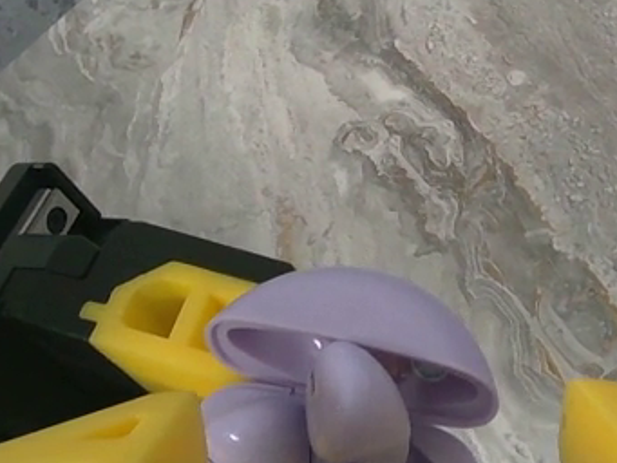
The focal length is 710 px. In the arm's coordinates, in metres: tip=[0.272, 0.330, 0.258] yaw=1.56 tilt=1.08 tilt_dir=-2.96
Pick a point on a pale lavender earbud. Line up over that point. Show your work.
Pale lavender earbud: at (357, 411)
Spot straight below the gripper: (388, 421)
Gap right in the picture ≈ -0.004 m
Gap up in the picture ≈ 0.001 m
Picture right, in the arm's axes = (cos(yaw), sin(yaw)) = (cos(1.56), sin(1.56)) = (0.011, 1.000)
Picture up, in the arm's axes = (-sin(yaw), cos(yaw)) = (-1.000, 0.011)
Move = gap right × picture right + gap up × picture up = -0.004 × (0.011, 1.000) + 0.001 × (-1.000, 0.011) = (-0.001, -0.004) m
Goal = tip + move = (0.272, 0.330) + (-0.001, -0.004) = (0.271, 0.326) m
Distance to move = √((-0.001)² + (-0.004)²) = 0.004 m
Lined up before the move (within 0.02 m)? 0.004 < 0.02, so yes
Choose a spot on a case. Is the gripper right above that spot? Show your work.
Case: at (268, 335)
Spot straight below the gripper: (388, 421)
Gap right in the picture ≈ -0.020 m
Gap up in the picture ≈ 0.015 m
Picture right, in the arm's axes = (cos(yaw), sin(yaw)) = (cos(1.56), sin(1.56)) = (0.011, 1.000)
Picture up, in the arm's axes = (-sin(yaw), cos(yaw)) = (-1.000, 0.011)
Move = gap right × picture right + gap up × picture up = -0.020 × (0.011, 1.000) + 0.015 × (-1.000, 0.011) = (-0.015, -0.020) m
Goal = tip + move = (0.272, 0.330) + (-0.015, -0.020) = (0.257, 0.310) m
Distance to move = √((-0.015)² + (-0.020)²) = 0.025 m
Lined up (within 0.02 m)? 0.025 ≥ 0.02, so no
